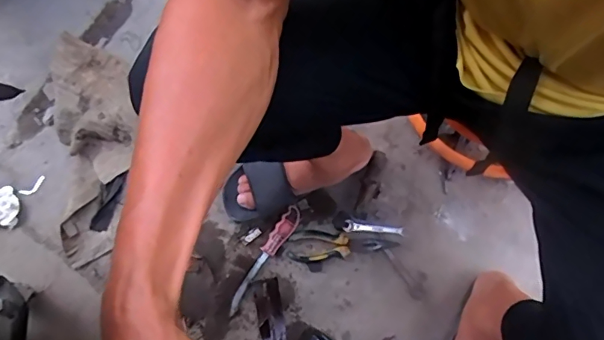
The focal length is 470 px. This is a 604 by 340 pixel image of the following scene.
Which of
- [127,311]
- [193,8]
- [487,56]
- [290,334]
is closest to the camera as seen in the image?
[127,311]

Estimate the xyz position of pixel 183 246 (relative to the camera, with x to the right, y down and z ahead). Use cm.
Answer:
(-7.7, 5.0, 30.9)

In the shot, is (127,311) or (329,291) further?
(329,291)

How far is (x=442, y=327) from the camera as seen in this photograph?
79.9 cm

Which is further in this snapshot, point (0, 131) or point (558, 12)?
point (0, 131)

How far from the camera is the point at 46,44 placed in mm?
978

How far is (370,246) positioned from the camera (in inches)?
32.70

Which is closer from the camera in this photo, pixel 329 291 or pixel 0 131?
pixel 329 291

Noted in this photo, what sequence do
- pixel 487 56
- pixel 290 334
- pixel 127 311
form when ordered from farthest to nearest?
pixel 290 334, pixel 487 56, pixel 127 311

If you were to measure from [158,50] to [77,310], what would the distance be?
2.204ft

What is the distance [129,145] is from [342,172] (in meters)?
0.403

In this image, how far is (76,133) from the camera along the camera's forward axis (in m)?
0.858

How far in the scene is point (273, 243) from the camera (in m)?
0.831

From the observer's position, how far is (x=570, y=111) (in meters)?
0.457

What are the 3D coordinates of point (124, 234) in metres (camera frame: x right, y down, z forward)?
(-0.108, 0.040, 0.289)

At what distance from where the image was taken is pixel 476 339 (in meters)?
0.696

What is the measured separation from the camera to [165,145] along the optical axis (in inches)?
12.02

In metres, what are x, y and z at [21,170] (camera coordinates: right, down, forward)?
(-0.536, 0.001, 0.904)

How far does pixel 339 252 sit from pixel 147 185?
1.864 feet

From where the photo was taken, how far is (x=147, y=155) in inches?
11.92

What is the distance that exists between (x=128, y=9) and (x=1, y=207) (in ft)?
1.516

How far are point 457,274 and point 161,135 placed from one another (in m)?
0.667

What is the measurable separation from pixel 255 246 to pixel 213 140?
0.548 m
